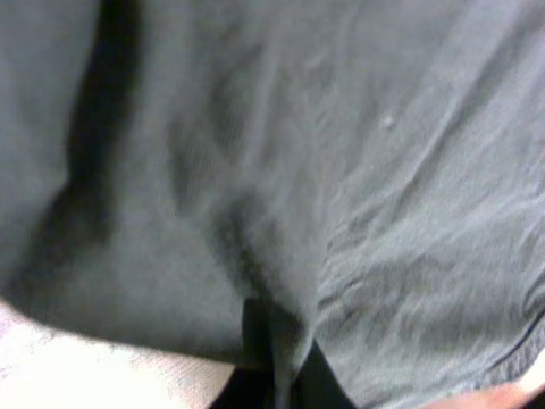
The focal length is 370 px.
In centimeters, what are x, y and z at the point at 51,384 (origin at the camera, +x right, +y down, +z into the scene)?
(-5.8, 4.7, 9.8)

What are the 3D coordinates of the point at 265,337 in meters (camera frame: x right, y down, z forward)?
(-0.002, 0.029, 0.080)

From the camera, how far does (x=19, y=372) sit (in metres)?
0.09

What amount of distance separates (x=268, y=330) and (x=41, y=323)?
54 mm

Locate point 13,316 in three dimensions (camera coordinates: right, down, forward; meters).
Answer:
(-0.058, 0.025, 0.084)

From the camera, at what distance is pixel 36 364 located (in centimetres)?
9.3

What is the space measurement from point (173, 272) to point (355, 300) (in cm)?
8.0

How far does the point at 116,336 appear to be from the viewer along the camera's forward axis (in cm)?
9.8

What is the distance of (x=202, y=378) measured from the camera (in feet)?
0.39

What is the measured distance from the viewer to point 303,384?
0.200ft

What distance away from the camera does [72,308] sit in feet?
0.29

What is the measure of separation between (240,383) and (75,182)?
2.25 inches

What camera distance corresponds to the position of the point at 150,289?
0.318 ft

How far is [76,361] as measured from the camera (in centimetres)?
9.7

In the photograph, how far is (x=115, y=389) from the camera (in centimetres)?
10.7
